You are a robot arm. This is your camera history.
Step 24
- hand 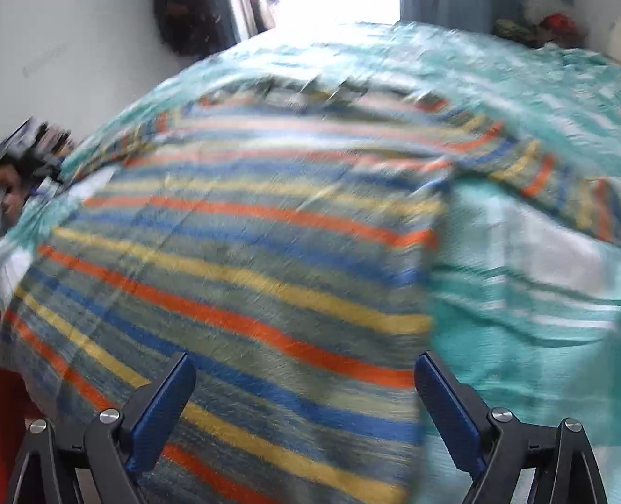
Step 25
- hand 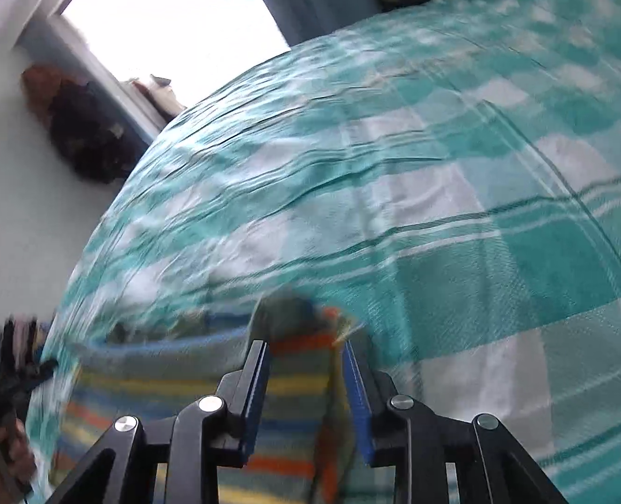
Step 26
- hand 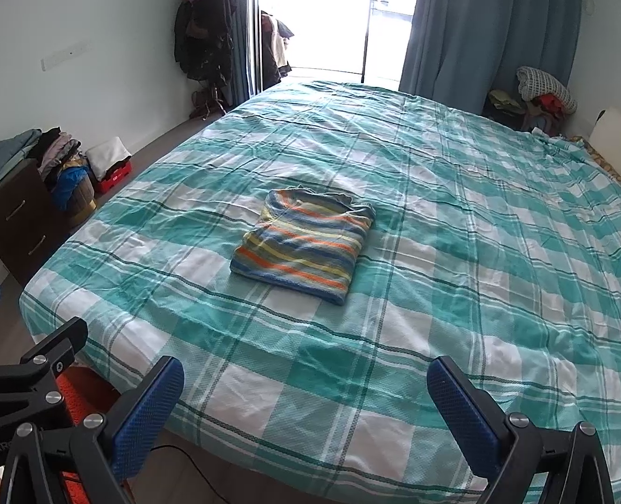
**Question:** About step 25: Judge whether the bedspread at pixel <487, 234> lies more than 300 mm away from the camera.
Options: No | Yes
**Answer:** No

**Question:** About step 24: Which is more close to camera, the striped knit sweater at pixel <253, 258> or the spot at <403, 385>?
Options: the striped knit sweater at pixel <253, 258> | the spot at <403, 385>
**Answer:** the spot at <403, 385>

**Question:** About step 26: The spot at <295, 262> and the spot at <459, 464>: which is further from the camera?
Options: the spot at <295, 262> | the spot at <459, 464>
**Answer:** the spot at <295, 262>

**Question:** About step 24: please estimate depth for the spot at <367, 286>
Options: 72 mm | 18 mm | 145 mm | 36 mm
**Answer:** 145 mm

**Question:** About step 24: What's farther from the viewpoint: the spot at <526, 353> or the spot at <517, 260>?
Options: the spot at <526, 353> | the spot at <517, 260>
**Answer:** the spot at <517, 260>

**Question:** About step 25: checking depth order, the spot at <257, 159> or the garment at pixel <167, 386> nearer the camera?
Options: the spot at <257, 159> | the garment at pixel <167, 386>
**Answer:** the garment at pixel <167, 386>

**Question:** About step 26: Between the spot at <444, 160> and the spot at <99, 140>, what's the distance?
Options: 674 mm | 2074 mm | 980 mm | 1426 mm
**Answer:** 2074 mm

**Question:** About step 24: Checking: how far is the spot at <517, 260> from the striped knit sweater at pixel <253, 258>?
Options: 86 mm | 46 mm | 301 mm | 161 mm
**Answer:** 161 mm

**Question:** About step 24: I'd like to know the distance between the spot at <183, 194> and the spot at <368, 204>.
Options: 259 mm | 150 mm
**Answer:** 150 mm

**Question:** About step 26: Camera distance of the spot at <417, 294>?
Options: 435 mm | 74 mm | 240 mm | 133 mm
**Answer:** 435 mm

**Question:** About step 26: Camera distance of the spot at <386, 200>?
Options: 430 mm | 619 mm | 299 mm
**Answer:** 619 mm

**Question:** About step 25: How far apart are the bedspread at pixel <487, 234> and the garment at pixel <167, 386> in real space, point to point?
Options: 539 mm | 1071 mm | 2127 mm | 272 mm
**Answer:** 272 mm

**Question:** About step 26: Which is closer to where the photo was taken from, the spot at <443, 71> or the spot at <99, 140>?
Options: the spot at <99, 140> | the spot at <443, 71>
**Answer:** the spot at <99, 140>

